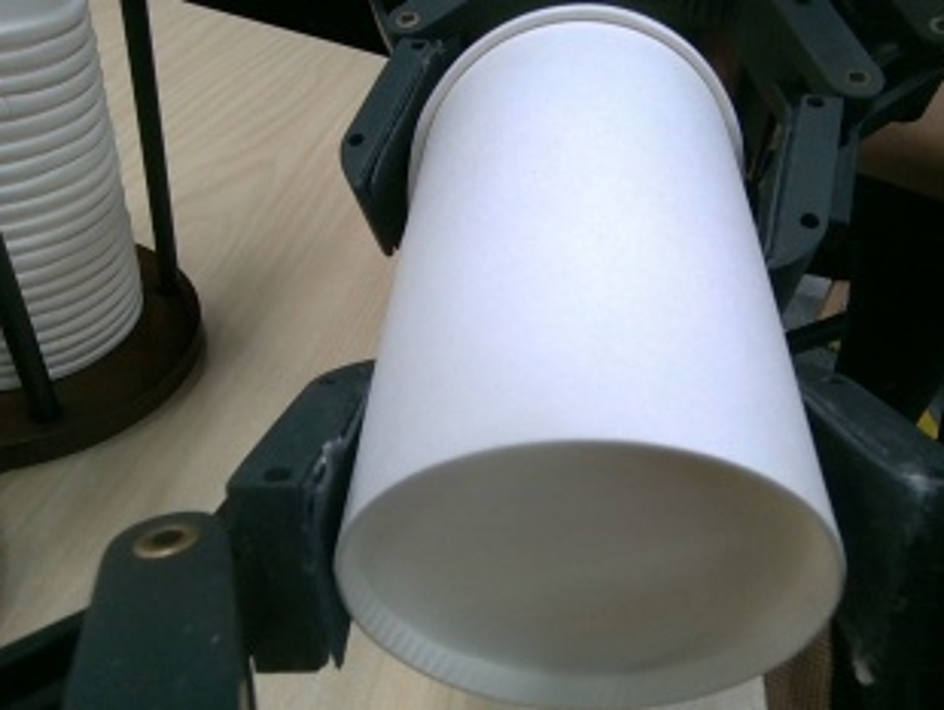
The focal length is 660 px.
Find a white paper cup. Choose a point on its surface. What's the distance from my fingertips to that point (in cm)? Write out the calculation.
Where the fingertips would meet: at (568, 409), depth: about 11.4 cm
White paper cup: at (589, 550), depth: about 6.9 cm
Ahead = object depth - fingertip depth = 6.9 - 11.4 = -4.5 cm
Right of the fingertips: about -0.2 cm
Down from the fingertips: about 1.2 cm
Distance = sqrt(ahead^2 + right^2 + down^2) = sqrt((-4.5)^2 + (-0.2)^2 + 1.2^2) = 4.7 cm
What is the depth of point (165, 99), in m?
0.368
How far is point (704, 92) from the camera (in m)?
0.104
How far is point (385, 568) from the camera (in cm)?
7.1
